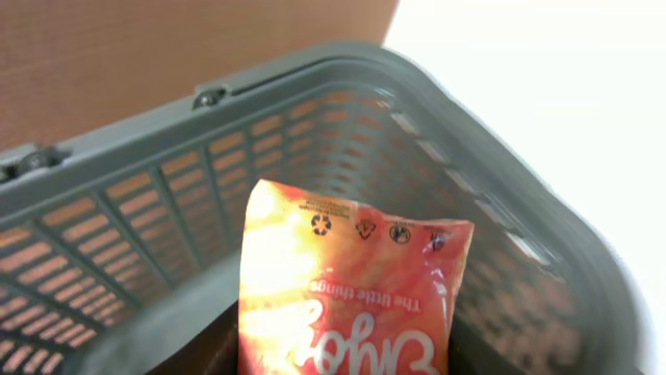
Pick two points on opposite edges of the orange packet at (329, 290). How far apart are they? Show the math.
True span ≈ 4.7 cm
Opposite edges: (240, 274), (452, 313)
Apparent span = √((452 - 240)² + (313 - 274)²) = 216 px
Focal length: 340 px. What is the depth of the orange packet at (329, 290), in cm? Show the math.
Depth = focal length · true span / apparent span = 340 · 4.7 / 216 = 7.4 cm
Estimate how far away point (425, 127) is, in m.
0.280
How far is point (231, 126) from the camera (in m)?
0.240
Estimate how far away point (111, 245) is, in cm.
25.8
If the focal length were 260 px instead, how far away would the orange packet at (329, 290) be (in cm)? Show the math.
Depth = focal length · true span / apparent span = 260 · 4.7 / 216 = 5.7 cm
